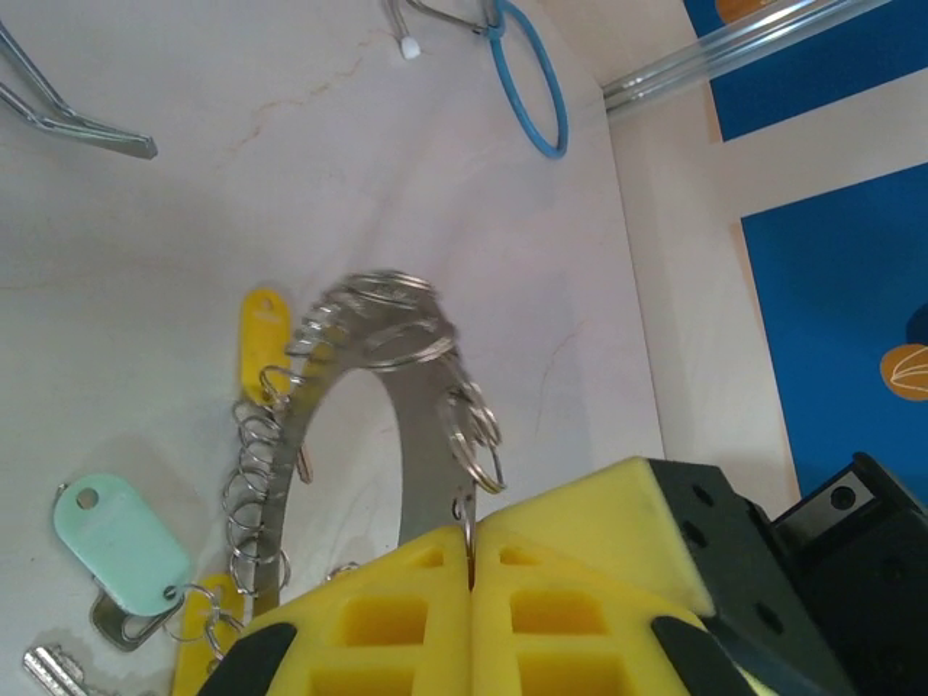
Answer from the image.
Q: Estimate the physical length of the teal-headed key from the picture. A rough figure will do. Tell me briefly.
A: Roughly 5cm at its longest.
